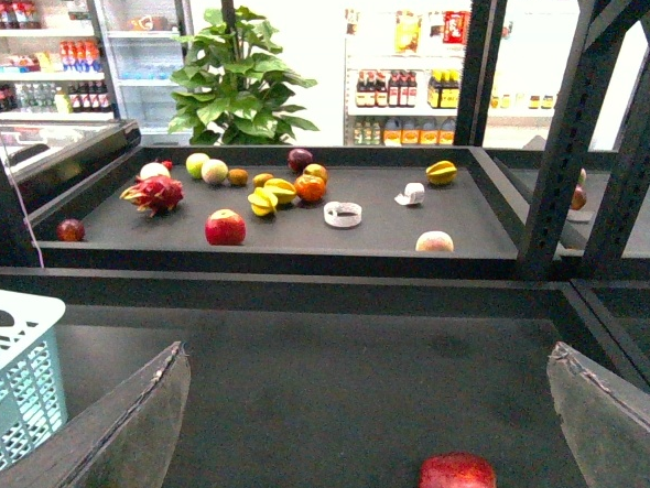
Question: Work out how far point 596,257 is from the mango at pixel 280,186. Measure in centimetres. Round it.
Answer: 81

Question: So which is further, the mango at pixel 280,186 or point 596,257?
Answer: mango at pixel 280,186

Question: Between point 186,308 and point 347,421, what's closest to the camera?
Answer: point 347,421

